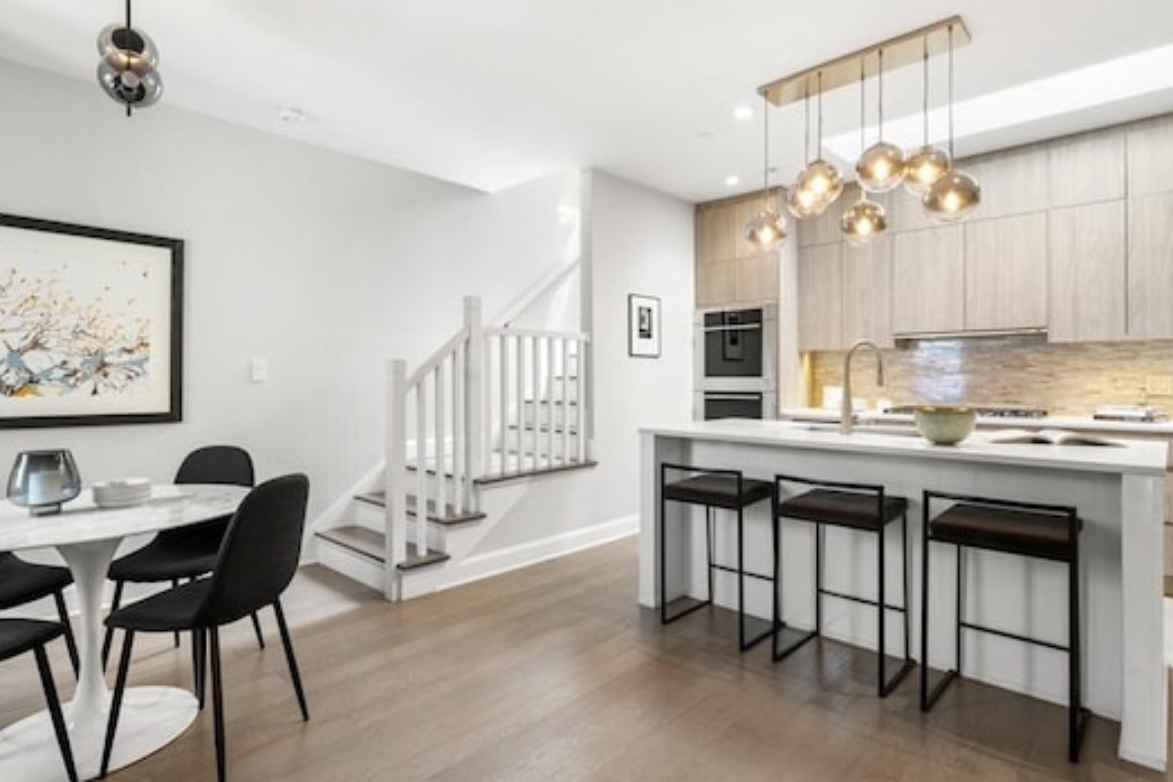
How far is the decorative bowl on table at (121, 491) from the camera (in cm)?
225.3
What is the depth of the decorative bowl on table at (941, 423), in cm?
257.2
